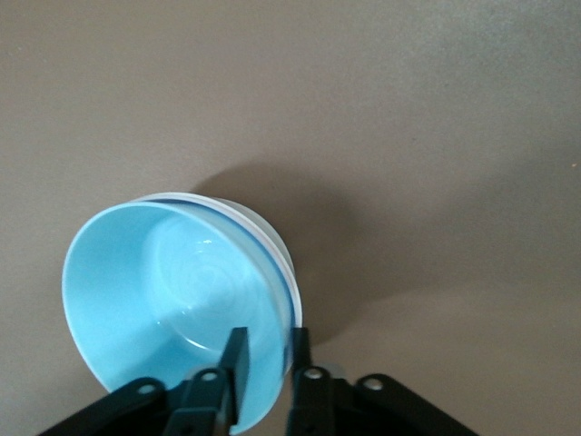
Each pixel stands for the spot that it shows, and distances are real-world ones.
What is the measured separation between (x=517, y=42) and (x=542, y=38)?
10 mm

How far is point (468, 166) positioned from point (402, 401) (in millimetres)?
129

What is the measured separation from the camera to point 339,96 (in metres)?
0.186

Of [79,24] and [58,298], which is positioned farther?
[58,298]

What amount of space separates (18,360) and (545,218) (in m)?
0.371

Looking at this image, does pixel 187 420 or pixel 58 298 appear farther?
pixel 58 298

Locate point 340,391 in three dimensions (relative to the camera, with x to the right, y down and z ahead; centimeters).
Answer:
(1.6, 5.7, 11.5)

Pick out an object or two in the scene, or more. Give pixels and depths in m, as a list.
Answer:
- blue bowl (172,304): 0.210 m
- white bowl (263,238): 0.168 m

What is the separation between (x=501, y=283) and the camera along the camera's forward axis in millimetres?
192

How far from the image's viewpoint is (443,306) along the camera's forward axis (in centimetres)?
20.1

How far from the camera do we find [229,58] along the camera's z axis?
0.192 meters

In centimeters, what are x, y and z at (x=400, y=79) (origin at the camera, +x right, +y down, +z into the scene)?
(5.5, -7.1, 17.8)

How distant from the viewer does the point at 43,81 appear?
212 mm

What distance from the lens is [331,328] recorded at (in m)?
0.216

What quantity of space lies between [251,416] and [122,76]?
0.197 metres

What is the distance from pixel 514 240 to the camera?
18.6 cm

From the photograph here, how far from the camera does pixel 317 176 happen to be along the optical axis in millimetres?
198

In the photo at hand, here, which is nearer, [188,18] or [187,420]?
[187,420]
